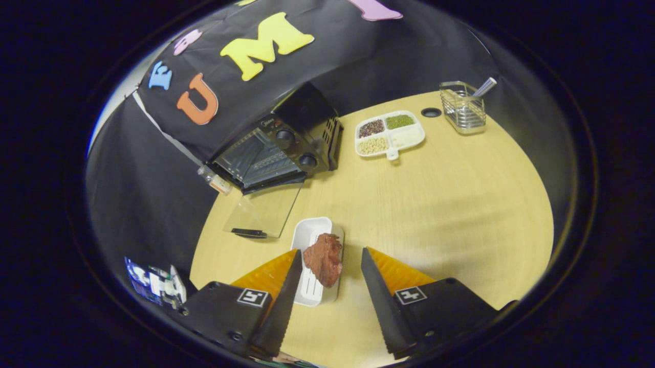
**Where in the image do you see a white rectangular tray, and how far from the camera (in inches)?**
column 310, row 234, 10.6 in

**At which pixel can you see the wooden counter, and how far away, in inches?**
column 440, row 205, 7.9 in

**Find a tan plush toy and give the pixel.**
I don't see a tan plush toy.

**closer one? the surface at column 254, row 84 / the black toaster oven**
The black toaster oven.

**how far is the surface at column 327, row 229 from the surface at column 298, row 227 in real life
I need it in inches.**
1.9 in.

